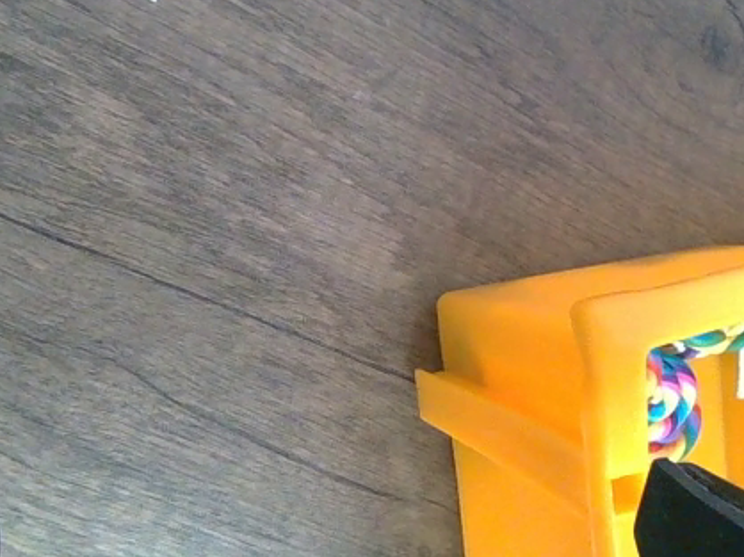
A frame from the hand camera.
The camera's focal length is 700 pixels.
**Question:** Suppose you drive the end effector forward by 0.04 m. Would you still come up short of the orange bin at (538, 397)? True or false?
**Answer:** True

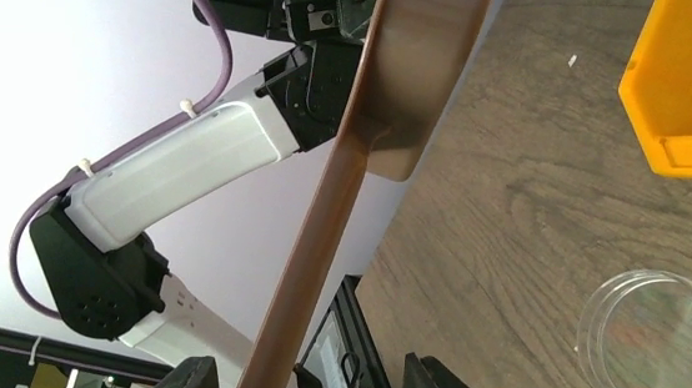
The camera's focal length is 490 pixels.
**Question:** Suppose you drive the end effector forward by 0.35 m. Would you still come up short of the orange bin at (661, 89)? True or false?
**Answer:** False

